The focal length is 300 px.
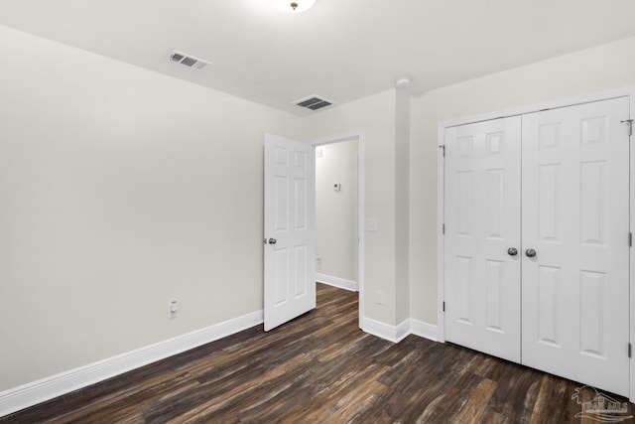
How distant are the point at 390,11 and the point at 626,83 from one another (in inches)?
69.8

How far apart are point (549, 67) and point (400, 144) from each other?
4.20ft

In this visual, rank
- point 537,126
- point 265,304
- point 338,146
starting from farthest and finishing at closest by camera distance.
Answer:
point 338,146, point 265,304, point 537,126

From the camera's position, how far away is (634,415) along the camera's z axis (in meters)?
1.94

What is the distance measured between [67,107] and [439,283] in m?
3.44

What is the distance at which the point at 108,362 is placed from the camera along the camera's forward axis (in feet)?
7.78

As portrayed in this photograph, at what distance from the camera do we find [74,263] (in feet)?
7.35

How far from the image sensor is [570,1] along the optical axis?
5.66 ft

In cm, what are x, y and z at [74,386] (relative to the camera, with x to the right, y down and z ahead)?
(-177, 128, 222)

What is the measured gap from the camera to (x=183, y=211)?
110 inches

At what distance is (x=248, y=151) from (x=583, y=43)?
9.64 ft

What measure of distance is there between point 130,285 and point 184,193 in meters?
0.89

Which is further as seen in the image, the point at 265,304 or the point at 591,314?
the point at 265,304

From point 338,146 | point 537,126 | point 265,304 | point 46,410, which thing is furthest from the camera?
point 338,146

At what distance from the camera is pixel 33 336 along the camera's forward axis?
2.07m

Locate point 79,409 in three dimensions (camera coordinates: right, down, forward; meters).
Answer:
(-1.58, 1.31, 2.02)

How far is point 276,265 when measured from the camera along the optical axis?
3385 millimetres

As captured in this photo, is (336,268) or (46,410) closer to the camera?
(46,410)

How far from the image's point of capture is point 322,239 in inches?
206

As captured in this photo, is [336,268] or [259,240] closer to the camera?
[259,240]

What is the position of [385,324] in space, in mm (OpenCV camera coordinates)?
(691, 1139, 3086)

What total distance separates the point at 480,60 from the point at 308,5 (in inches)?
59.6

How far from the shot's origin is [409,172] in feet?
10.5
